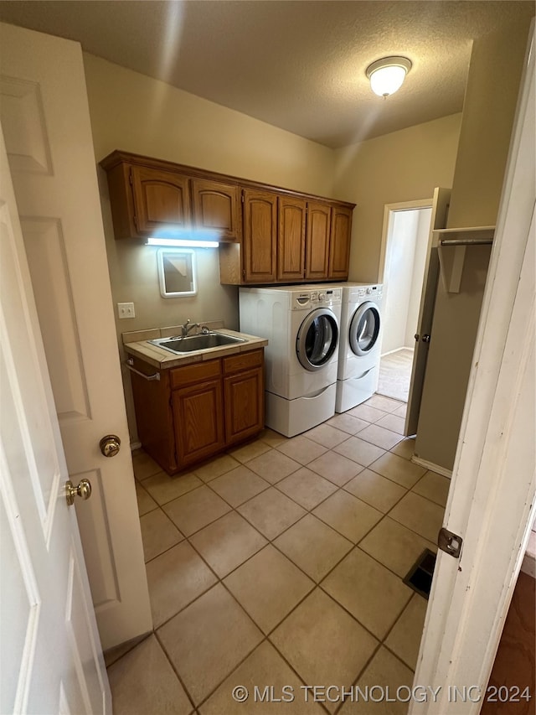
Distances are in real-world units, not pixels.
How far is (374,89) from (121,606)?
312cm

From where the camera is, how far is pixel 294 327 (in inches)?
99.0

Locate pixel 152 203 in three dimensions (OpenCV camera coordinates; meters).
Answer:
(-0.75, -1.00, 2.06)

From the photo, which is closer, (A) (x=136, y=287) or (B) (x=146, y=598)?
(B) (x=146, y=598)

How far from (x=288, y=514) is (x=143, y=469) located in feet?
3.78

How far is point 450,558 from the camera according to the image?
2.06 ft

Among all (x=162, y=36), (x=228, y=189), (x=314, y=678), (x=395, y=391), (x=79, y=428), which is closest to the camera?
(x=79, y=428)

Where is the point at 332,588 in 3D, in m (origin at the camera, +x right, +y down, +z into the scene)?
(0.31, 1.10, 1.51)

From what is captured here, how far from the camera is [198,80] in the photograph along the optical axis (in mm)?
2209

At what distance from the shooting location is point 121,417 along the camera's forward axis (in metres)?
1.05

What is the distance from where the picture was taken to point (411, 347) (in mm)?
5715

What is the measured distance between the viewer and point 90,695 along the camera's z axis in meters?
0.77

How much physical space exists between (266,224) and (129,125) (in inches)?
46.0

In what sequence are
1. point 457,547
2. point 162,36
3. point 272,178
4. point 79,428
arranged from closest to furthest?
point 457,547
point 79,428
point 162,36
point 272,178

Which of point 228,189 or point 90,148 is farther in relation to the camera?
point 228,189

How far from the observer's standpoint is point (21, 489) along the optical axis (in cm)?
47

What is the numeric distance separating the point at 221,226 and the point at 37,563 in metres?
2.32

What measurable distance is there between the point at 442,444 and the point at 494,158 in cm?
185

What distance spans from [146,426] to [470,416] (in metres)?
2.33

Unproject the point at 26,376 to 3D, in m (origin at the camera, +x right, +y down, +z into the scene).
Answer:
(-0.45, 0.04, 0.60)

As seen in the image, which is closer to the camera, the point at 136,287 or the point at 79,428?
the point at 79,428

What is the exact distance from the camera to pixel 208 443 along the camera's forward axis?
2389 millimetres

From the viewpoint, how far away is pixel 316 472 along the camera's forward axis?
2355 millimetres
